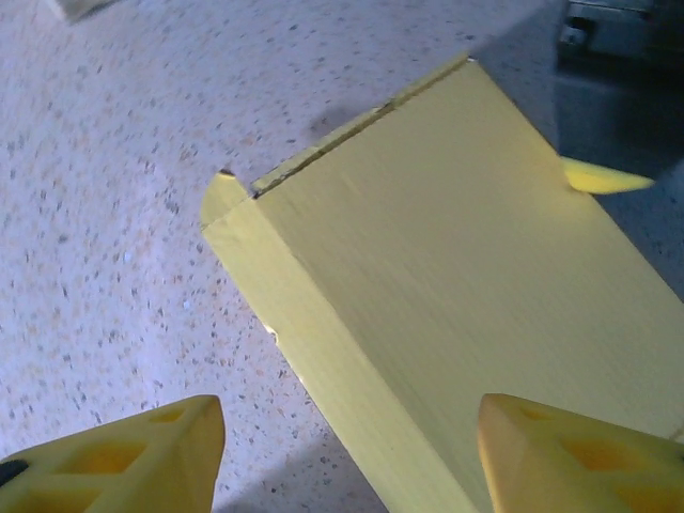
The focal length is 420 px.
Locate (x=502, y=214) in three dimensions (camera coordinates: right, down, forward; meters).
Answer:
(0.074, -0.022, 0.194)

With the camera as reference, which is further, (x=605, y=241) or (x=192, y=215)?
(x=192, y=215)

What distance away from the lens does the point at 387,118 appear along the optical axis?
0.659ft

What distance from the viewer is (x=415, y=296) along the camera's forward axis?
18.4cm

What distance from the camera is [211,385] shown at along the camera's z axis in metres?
0.207

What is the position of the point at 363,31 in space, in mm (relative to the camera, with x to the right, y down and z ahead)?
(12, -137, 248)

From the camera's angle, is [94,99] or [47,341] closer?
[47,341]

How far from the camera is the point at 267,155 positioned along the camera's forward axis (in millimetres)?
231

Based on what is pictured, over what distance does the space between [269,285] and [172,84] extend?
0.138 metres

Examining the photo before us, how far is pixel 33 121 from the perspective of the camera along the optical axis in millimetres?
233

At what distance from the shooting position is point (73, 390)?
205 millimetres

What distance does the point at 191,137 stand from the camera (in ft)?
0.763

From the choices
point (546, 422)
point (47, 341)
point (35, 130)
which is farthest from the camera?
point (35, 130)

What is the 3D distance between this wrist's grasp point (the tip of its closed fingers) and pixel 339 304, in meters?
0.091

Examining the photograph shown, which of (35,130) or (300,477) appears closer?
(300,477)

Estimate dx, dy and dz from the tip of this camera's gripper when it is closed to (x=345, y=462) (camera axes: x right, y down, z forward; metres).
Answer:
(0.000, 0.063, 0.108)

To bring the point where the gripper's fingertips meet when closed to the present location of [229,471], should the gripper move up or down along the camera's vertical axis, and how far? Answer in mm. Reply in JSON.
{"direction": "down", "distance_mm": 67}

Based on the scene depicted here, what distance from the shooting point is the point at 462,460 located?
0.171 meters

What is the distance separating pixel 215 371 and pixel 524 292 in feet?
0.499

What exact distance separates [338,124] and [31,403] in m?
0.213

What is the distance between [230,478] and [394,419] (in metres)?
0.088

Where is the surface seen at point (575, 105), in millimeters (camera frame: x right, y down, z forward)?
(84, -57, 151)

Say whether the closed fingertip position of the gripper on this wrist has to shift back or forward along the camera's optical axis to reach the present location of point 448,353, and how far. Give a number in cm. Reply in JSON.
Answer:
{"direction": "forward", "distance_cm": 8.7}

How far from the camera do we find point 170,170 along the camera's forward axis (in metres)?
0.228

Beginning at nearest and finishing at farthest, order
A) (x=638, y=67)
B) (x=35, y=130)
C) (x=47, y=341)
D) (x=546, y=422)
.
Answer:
(x=546, y=422) < (x=638, y=67) < (x=47, y=341) < (x=35, y=130)

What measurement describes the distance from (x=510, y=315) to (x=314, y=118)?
5.81 inches

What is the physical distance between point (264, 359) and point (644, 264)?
18.6cm
